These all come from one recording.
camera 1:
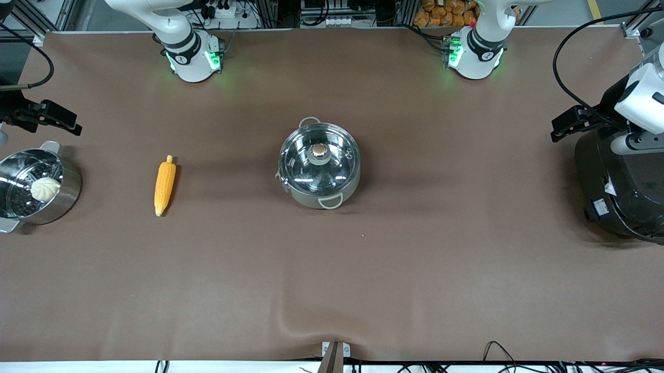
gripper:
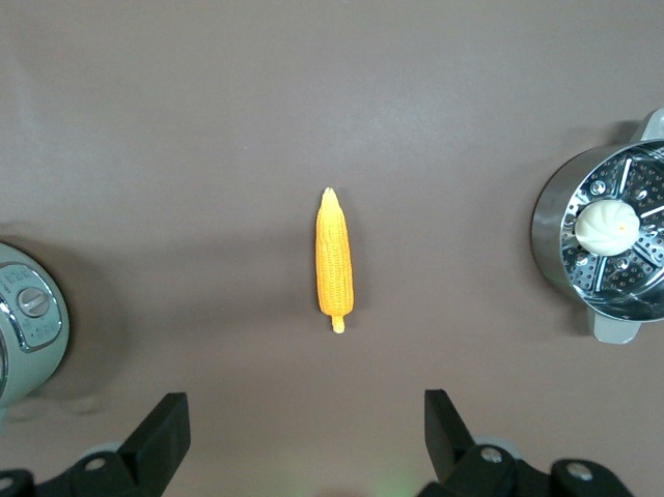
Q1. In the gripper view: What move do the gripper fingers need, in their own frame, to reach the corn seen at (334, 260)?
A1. Right: 14 millimeters, up: 1 millimeter, forward: 386 millimeters.

